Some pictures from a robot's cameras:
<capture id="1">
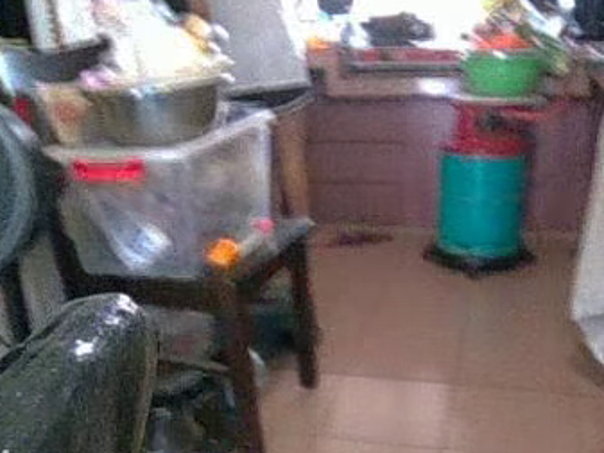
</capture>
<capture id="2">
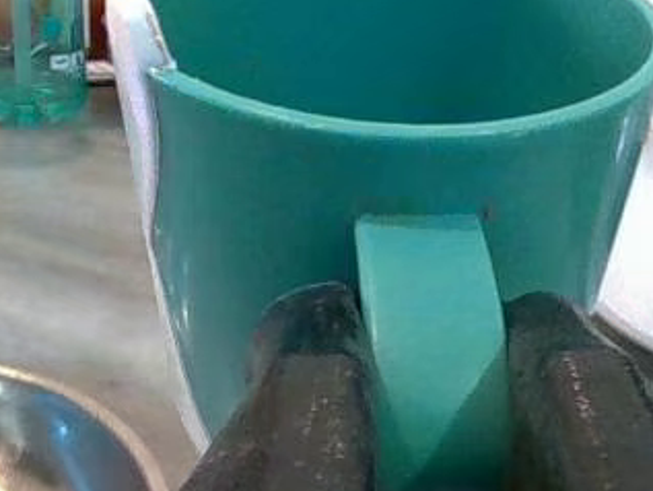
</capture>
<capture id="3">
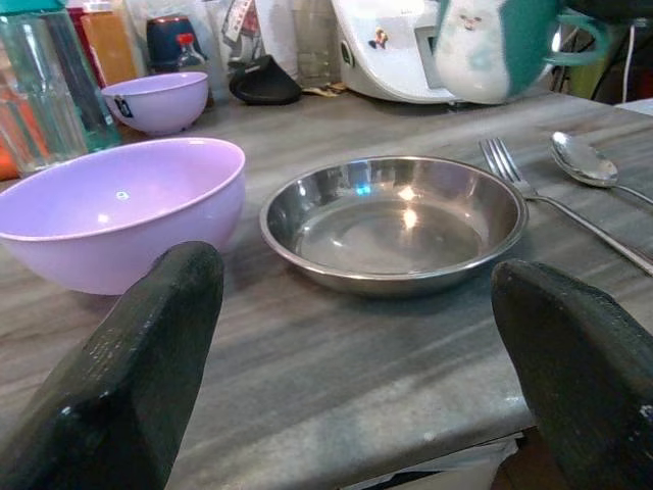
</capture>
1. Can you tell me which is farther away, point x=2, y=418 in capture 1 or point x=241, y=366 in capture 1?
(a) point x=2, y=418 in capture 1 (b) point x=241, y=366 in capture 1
(b)
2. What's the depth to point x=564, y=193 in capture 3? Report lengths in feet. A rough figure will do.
1 foot.
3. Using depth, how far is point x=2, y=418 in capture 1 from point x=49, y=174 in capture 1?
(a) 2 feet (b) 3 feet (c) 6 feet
(b)
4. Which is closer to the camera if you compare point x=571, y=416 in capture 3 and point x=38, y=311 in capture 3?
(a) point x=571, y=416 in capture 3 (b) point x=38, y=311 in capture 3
(a)
